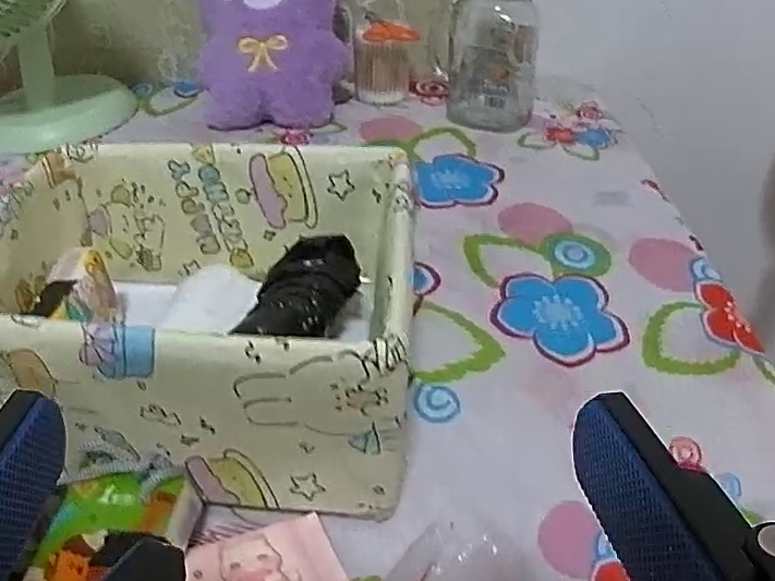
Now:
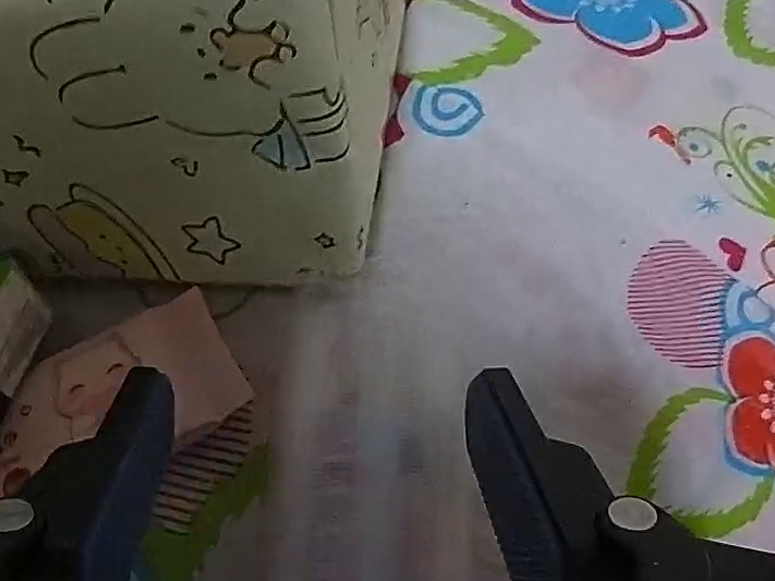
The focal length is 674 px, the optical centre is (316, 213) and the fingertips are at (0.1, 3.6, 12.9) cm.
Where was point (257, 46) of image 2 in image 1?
[369, 398]
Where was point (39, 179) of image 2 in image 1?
[206, 444]
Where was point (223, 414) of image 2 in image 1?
out of view
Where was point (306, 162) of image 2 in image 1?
[378, 450]
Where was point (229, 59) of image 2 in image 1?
[351, 401]
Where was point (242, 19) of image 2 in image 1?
[365, 385]
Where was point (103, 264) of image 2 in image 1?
[226, 493]
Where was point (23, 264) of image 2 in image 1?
[191, 486]
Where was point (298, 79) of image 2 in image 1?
[385, 413]
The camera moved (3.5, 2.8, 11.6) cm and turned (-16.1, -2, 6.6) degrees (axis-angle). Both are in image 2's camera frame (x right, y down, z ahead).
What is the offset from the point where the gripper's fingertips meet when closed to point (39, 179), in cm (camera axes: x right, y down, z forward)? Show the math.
Same point in image 1: (206, 444)
Lens distortion: significant, but it mostly cancels in the depth
Corrected for the turn = (206, 444) rotated by (16.1, 2, -6.6) degrees = (251, 255)
Shift in x = 251 − 39 = 212 px
Pixels from centre = 251 − 316 = -65 px
Depth = (focal length × move right − pixels from centre × move ahead) ÷ shift = (674 × 3.5 − (-65) × 11.6) ÷ 212 = (2359 − (-754)) ÷ 212 = 3113 ÷ 212 = 14.7 cm
Right of the camera ≈ -6.4 cm
Down from the camera ≈ -0.8 cm
Offset = (right, down, depth) − fingertips = (-6.4, -0.8, 14.7) − (0.1, 3.6, 12.9) = (-6.5, -4.4, 1.8) cm
Would the fingertips close on that exact spot? no
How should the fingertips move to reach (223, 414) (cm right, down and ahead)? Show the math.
Same point in image 1: out of view, so can't triangulate
Depth by eye ≈ 14.7 cm
Right of the camera ≈ -2.1 cm
Down from the camera ≈ 4.6 cm
Offset = (right, down, depth) − fingertips = (-2.1, 4.6, 14.7) − (0.1, 3.6, 12.9) = (-2.2, 1.0, 1.8) cm
Would the fingertips close on that exact spot? maybe
